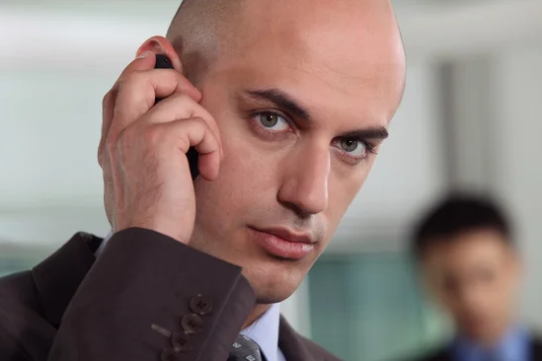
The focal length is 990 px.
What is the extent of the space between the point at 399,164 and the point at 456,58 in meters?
0.61

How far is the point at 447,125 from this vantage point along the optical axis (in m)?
5.14

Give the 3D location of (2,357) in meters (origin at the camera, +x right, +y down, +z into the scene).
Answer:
(-0.28, 0.18, 1.02)

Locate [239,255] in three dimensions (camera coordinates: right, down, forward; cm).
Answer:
(-4, 8, 110)

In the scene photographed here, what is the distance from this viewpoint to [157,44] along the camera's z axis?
1.21 m

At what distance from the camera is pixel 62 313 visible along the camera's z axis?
1.08m

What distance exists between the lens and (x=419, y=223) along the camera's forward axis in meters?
3.80

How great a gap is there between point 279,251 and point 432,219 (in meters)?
2.65

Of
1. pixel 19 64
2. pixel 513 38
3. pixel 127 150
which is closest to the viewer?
pixel 127 150

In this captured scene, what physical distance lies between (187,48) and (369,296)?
415 cm

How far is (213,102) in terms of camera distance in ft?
3.71

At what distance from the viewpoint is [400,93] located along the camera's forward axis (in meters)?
1.24

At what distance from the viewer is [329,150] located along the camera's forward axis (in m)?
1.13

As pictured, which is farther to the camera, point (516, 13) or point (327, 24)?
point (516, 13)

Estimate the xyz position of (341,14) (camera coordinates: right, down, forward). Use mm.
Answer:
(81, -193, 1148)

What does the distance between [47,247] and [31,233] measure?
4.7 inches

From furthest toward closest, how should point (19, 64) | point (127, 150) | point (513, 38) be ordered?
1. point (513, 38)
2. point (19, 64)
3. point (127, 150)

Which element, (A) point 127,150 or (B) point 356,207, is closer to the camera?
(A) point 127,150

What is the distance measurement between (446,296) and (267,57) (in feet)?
8.97

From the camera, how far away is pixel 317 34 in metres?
1.13

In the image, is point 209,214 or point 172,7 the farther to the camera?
point 172,7

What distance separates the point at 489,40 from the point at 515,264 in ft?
4.68

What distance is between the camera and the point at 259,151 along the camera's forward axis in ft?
3.61
